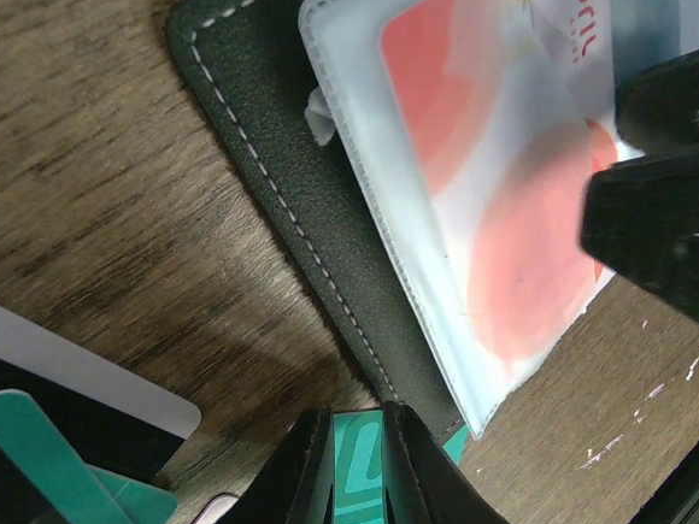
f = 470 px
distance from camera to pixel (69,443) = 0.070 metres
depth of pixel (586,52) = 0.089 metres
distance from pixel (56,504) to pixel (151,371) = 0.024 metres
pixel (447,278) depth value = 0.086 metres
